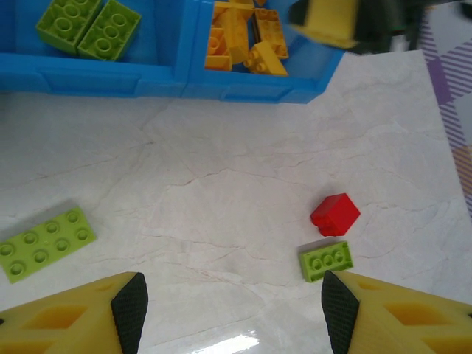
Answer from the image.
Question: Edge to edge, how wide is the red lego (m)?
Answer: About 0.049 metres.

Question: Which is farther away in this picture, the green brick at (30, 251) or the red lego?
Answer: The red lego.

Question: Length of the straight line joining the blue bin at (178, 21) and the red lego at (335, 215) (m)?
Answer: About 0.244 metres.

